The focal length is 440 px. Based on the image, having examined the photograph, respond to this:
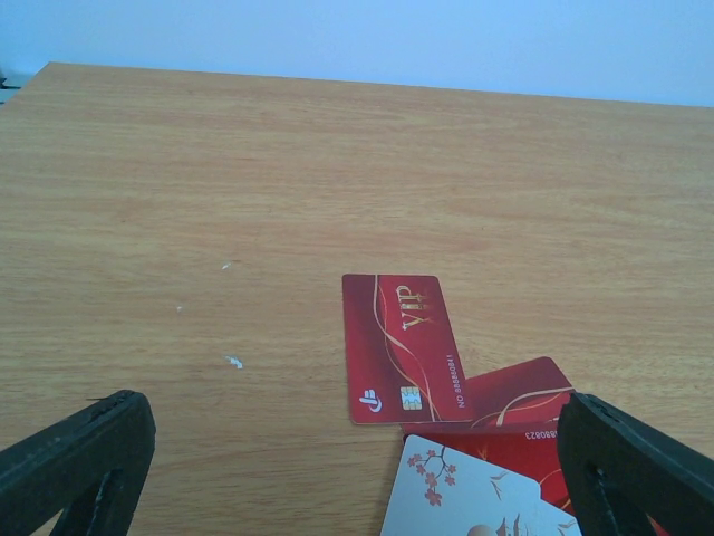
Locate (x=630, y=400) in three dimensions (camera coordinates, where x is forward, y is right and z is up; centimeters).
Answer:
(20.5, 13.1, -6.4)

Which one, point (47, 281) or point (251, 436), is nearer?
point (251, 436)

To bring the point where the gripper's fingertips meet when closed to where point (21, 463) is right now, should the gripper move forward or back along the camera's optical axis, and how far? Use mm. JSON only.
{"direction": "back", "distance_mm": 33}

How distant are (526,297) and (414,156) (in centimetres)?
14.6

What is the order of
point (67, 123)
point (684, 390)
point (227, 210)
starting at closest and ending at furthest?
point (684, 390) → point (227, 210) → point (67, 123)

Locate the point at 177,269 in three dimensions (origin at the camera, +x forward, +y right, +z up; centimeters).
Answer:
(23.5, -9.5, -0.3)

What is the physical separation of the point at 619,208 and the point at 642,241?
1.41 inches

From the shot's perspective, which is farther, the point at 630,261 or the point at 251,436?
the point at 630,261

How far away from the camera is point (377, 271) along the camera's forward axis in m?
0.248

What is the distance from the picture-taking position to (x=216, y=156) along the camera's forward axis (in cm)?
31.3

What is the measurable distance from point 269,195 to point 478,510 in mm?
211

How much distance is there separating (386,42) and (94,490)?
411 millimetres

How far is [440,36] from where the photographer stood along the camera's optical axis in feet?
1.310

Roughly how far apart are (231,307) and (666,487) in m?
0.191

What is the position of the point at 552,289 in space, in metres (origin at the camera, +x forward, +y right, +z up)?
(0.251, 0.115, -0.014)

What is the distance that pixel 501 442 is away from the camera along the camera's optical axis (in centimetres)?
18.2

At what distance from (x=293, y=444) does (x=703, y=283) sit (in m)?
0.264

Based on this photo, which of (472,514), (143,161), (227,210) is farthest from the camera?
(143,161)

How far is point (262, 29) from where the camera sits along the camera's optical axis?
387 millimetres

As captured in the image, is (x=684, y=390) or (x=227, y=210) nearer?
(x=684, y=390)

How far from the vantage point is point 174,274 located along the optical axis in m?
0.232

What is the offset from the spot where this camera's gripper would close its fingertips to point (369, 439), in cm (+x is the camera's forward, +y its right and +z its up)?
(8.5, 0.6, -3.8)

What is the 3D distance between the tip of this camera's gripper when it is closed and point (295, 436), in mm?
94

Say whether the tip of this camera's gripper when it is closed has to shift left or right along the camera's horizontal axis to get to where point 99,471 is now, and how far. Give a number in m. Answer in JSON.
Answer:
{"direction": "left", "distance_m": 0.045}

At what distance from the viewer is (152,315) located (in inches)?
8.37

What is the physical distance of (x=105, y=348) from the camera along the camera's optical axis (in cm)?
19.8

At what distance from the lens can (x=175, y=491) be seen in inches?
6.29
